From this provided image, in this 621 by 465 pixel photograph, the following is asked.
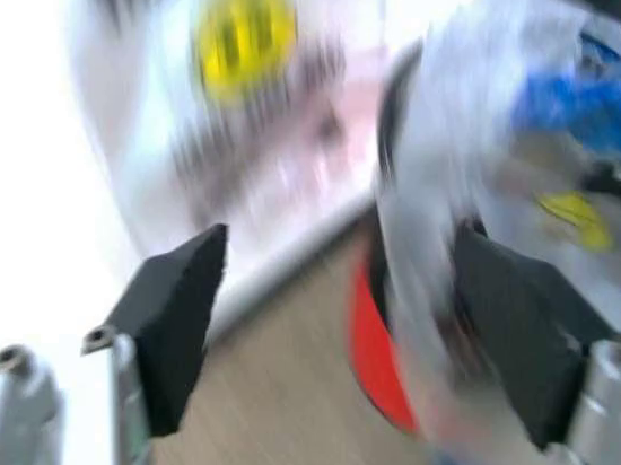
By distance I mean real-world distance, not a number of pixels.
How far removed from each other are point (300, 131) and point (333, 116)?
0.147ft

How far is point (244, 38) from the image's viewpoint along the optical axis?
1.182ft

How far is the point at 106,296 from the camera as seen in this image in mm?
416

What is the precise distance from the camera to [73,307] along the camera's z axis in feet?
1.309

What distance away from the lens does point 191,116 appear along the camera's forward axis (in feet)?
1.165

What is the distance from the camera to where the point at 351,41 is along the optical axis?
0.406m

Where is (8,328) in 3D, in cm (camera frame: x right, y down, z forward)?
(-30.6, 7.3, 36.4)

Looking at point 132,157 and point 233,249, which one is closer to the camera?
point 132,157

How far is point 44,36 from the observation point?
238 millimetres

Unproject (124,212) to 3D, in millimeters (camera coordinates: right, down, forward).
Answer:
(-167, -13, 327)

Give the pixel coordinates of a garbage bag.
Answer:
[492, 187]

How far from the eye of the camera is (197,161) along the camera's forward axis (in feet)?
1.226

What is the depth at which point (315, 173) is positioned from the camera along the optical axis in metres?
0.494

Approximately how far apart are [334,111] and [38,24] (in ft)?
0.984

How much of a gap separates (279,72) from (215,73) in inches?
2.81

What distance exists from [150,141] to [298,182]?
19.8cm

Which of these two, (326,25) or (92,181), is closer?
(92,181)
